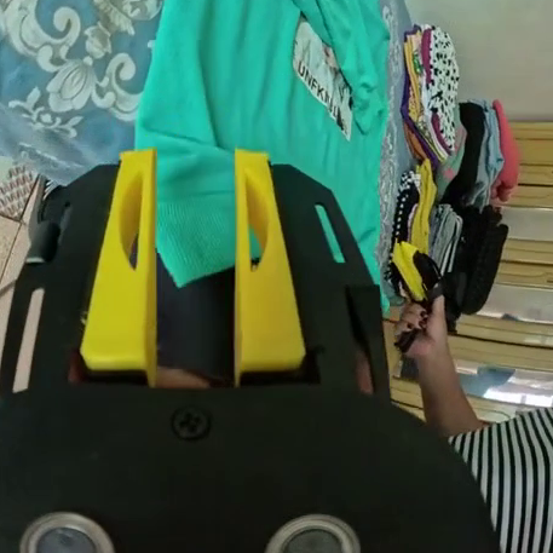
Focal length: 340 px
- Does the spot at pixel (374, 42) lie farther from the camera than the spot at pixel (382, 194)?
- no
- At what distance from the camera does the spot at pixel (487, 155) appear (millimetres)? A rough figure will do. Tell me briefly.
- Around 1821 millimeters.
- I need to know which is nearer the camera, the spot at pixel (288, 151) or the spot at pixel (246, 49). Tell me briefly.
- The spot at pixel (246, 49).
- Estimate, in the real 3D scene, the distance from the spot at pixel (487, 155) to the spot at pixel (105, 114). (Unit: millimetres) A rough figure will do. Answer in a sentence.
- It's about 2189 millimeters.
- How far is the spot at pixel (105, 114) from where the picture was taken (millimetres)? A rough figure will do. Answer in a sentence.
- That's 271 millimeters.
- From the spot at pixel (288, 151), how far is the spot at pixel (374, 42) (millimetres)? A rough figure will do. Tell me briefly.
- Around 679 millimeters, point to point.
